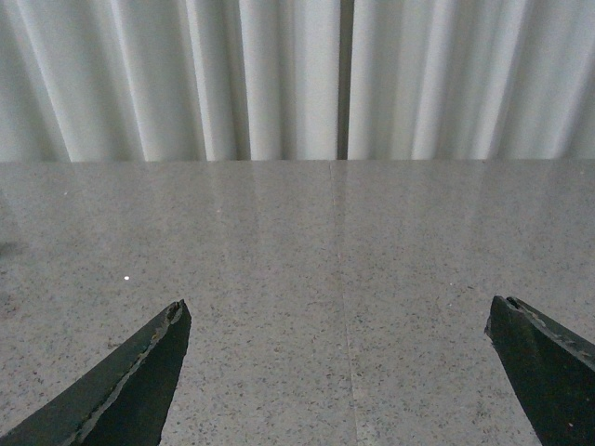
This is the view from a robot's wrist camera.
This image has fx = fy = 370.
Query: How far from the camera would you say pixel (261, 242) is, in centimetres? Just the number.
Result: 43.5
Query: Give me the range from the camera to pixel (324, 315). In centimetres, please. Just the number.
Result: 32.8
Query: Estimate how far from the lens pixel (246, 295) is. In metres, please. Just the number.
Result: 0.353
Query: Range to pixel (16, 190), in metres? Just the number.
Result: 0.572
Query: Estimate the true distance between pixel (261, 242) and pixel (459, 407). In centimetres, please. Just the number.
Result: 26.2
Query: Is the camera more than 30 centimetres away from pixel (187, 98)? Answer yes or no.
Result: yes
